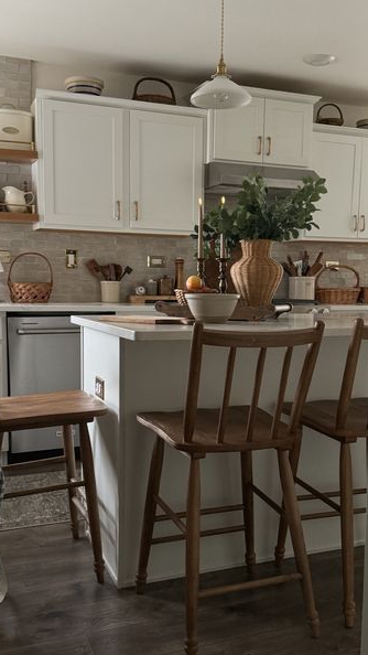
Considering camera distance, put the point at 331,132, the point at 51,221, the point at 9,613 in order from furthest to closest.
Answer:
the point at 331,132 → the point at 51,221 → the point at 9,613

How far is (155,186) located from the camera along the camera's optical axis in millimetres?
4413

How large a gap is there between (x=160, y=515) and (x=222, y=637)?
0.44 m

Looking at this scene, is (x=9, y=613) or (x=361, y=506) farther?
(x=361, y=506)

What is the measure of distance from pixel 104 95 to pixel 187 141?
72cm

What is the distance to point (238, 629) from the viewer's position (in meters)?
1.88

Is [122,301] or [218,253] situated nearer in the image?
[218,253]

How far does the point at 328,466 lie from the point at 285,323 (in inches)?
23.6

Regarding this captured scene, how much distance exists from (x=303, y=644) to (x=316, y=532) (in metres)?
0.69

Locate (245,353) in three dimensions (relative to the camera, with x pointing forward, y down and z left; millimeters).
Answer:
(2260, 96, -224)

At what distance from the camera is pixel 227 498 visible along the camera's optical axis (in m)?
2.27

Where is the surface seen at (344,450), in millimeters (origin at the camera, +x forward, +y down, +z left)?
(1999, 402, -524)

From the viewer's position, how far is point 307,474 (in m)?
2.41

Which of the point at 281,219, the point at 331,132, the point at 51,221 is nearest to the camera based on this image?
the point at 281,219

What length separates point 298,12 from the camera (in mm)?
3609

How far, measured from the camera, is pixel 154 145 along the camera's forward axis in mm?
4385

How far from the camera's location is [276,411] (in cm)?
178

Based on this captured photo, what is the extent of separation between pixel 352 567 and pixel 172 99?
3530 millimetres

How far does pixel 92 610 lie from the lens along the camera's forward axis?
1.97m

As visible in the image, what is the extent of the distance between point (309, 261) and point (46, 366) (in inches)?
101

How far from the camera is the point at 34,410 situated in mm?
2104

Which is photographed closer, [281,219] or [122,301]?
[281,219]

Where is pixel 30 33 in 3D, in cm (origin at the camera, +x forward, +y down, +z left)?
(393, -181, 95)
